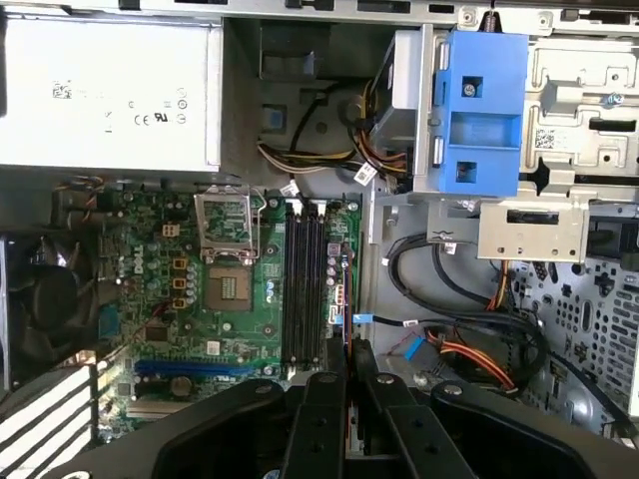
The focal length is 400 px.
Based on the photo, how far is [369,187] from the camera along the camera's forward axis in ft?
1.193

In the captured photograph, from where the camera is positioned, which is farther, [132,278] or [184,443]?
[132,278]

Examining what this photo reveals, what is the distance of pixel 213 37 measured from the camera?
20.7 centimetres

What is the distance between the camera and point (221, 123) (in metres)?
0.212

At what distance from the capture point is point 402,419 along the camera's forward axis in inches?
3.58

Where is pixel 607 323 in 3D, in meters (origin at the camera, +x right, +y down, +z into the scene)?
(0.185, 0.051, 0.251)

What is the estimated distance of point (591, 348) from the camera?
10.41 inches

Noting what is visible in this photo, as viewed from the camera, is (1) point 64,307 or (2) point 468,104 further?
(1) point 64,307

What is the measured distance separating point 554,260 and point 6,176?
0.331 m

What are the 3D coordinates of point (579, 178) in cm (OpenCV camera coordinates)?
(14.1, -3.6, 21.2)

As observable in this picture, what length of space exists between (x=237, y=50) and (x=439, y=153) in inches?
5.48

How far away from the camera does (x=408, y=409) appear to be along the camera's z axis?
9.6 cm

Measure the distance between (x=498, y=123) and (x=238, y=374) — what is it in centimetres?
30.2

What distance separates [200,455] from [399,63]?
0.651 ft

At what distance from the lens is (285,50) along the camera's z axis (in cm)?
21.0

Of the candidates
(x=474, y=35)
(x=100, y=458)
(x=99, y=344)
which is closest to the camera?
(x=100, y=458)

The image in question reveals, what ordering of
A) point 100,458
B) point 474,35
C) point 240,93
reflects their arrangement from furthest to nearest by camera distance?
1. point 240,93
2. point 474,35
3. point 100,458

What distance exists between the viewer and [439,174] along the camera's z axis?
0.689 feet

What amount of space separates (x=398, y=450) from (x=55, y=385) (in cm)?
33.9

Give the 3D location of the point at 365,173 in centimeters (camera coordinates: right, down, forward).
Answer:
(3.8, -6.0, 33.1)

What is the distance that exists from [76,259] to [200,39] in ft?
0.599

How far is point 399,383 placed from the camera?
117 mm

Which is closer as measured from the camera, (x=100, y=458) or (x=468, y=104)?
(x=100, y=458)
